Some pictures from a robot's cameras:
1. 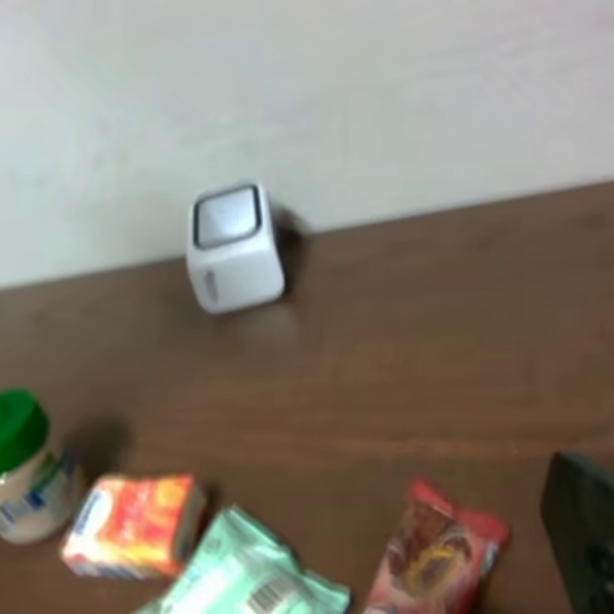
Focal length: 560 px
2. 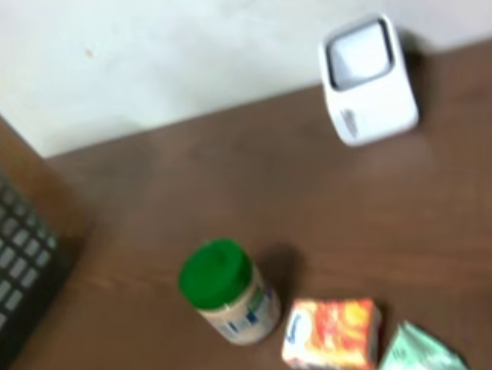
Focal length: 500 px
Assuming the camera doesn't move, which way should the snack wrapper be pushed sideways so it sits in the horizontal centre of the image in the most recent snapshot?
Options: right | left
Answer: left
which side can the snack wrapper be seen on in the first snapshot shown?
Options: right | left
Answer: left
